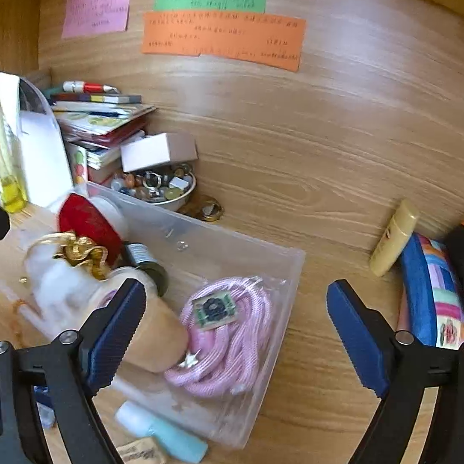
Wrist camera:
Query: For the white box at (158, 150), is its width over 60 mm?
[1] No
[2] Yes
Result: 1
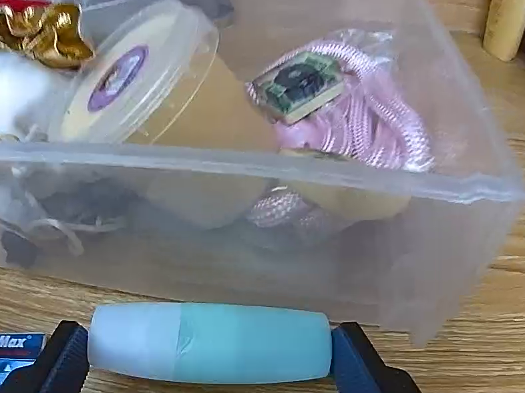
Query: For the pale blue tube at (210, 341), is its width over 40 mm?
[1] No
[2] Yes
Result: 1
